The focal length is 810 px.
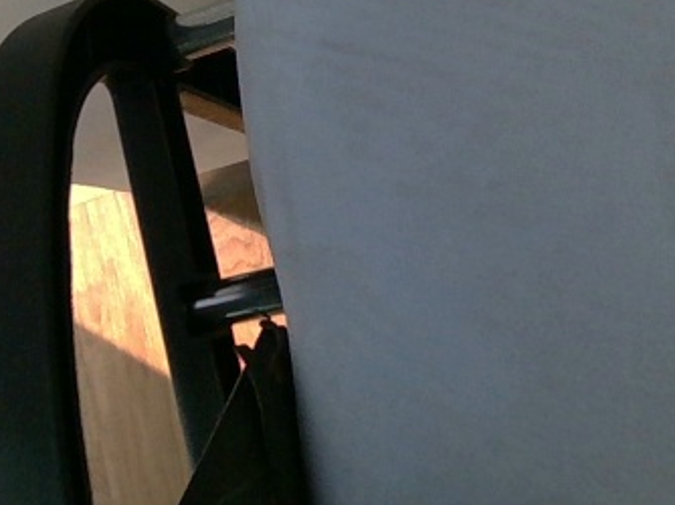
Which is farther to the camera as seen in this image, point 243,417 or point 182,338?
point 182,338

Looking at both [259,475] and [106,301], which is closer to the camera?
[259,475]

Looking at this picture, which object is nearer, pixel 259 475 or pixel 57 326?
pixel 259 475

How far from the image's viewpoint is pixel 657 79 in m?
0.07

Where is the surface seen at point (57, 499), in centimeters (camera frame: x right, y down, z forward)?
(-3.1, 2.7, 8.8)

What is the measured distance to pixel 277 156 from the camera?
8.0 cm

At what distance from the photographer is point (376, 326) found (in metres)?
0.08

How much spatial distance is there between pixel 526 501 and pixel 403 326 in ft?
0.06

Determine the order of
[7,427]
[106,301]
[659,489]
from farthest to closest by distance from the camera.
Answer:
1. [106,301]
2. [7,427]
3. [659,489]

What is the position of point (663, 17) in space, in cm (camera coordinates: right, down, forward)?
(2.8, -2.0, 7.1)

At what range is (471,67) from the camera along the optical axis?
7.4 centimetres

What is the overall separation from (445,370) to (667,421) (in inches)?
0.71

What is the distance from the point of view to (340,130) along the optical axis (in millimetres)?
77

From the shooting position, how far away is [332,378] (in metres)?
0.08

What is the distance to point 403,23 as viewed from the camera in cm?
7.6

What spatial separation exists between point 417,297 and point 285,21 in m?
0.03

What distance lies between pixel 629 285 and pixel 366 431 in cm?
2.6

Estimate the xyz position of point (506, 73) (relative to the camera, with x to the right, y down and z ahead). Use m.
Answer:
(0.015, -0.016, 0.074)

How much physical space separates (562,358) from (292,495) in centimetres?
2.6

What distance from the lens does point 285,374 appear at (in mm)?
81

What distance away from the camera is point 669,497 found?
0.230ft

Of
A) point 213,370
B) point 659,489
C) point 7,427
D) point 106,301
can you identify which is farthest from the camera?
point 106,301
